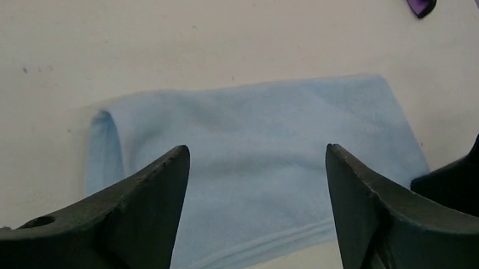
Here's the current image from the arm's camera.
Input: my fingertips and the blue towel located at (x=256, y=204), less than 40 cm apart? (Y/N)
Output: Y
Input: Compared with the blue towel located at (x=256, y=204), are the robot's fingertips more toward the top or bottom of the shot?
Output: top
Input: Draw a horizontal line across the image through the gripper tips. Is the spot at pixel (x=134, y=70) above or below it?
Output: above
